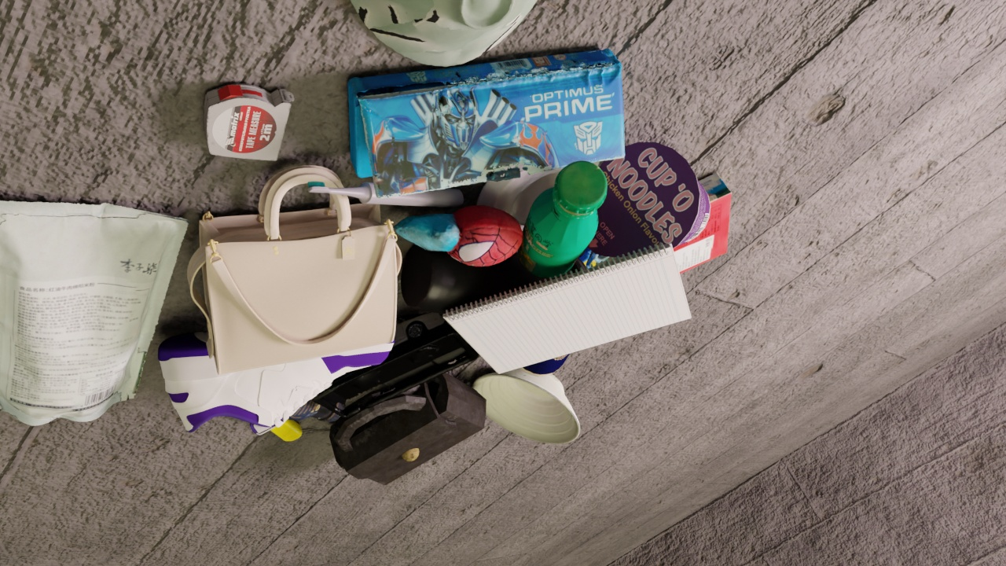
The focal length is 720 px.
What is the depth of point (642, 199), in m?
0.743
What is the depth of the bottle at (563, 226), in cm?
70.6
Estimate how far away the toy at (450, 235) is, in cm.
72.3
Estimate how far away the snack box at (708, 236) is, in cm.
94.1
